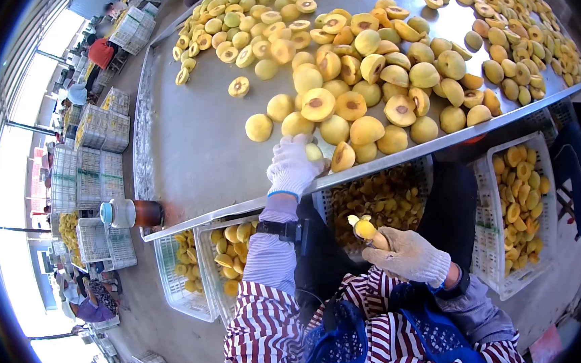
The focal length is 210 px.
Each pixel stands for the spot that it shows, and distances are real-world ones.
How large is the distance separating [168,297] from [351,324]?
3.219ft

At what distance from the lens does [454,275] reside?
7.81 inches

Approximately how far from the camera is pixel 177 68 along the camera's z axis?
2.361 feet

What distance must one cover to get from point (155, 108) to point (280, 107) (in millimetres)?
687

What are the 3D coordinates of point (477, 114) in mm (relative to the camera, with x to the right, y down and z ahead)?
(378, -135, 277)

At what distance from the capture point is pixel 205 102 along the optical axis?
24.74 inches

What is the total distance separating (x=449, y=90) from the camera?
1.004 feet

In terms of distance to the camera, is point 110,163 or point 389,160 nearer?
point 389,160

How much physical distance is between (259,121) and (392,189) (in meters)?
0.47

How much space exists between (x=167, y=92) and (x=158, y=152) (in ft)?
0.88

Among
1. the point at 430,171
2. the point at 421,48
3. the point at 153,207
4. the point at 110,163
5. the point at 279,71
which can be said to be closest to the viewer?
the point at 421,48

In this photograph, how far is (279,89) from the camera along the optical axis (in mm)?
547

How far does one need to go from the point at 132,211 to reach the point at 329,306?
2.105 ft

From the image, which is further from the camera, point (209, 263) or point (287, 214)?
point (209, 263)

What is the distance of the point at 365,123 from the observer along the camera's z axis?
37.7cm

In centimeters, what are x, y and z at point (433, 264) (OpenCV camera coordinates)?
(18.6, 11.1, 21.1)

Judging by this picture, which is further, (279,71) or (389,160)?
(279,71)

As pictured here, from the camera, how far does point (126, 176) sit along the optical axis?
1532 millimetres

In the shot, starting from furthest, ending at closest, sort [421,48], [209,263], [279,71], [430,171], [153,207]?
1. [209,263]
2. [153,207]
3. [279,71]
4. [430,171]
5. [421,48]

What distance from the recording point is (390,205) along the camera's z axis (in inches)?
24.54

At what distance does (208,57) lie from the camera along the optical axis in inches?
25.28

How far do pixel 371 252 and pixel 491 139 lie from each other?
2.510ft

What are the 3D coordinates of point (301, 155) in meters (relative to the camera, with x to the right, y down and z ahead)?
(0.021, -0.051, 0.401)
